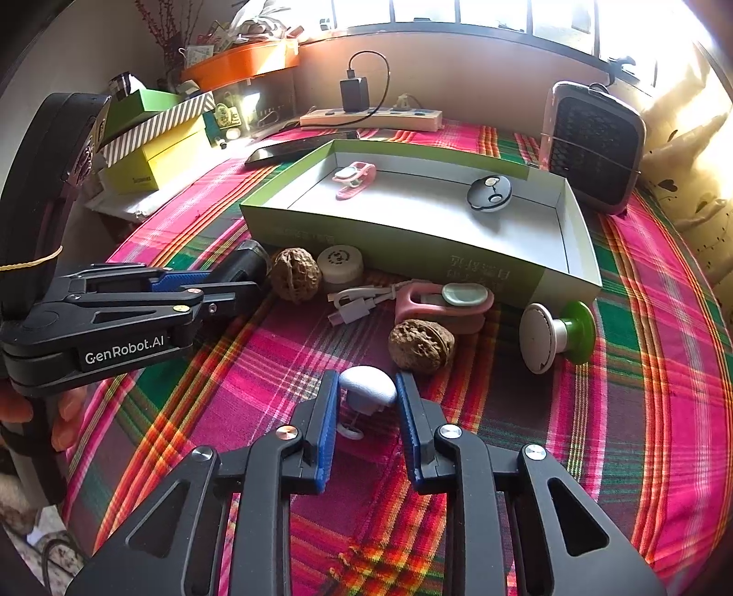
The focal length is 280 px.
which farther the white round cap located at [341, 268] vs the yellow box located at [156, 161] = yellow box
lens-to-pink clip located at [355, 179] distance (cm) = 24.2
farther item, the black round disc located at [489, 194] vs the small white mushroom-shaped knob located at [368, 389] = black round disc
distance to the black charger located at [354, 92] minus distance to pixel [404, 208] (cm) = 16.4
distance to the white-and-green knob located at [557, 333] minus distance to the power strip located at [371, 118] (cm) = -28.8
